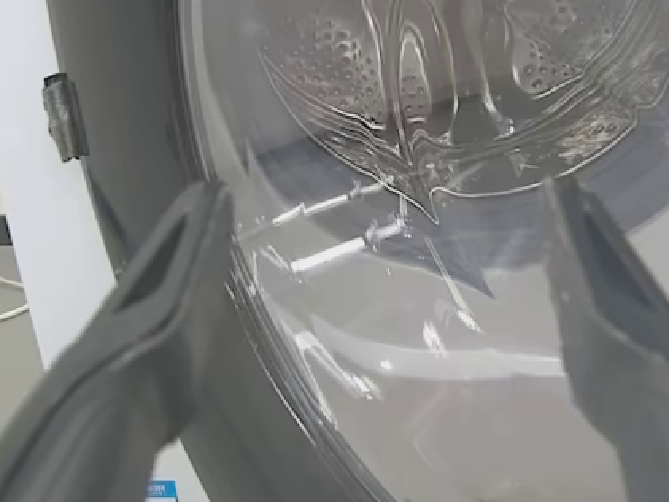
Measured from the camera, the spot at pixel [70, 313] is 54.0 cm away.
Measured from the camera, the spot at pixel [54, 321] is 54.7 cm away.
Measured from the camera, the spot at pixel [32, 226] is 50.8 cm away.
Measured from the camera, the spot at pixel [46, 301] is 53.9 cm away.
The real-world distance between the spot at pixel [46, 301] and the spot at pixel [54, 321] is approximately 1.6 cm.
